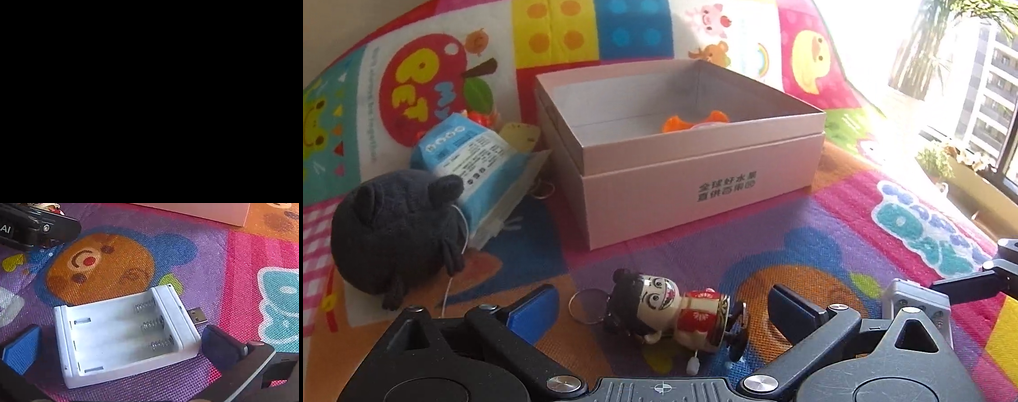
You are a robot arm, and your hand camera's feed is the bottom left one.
Length of the white battery charger at (127,334) (longest side), in inches?
3 inches.
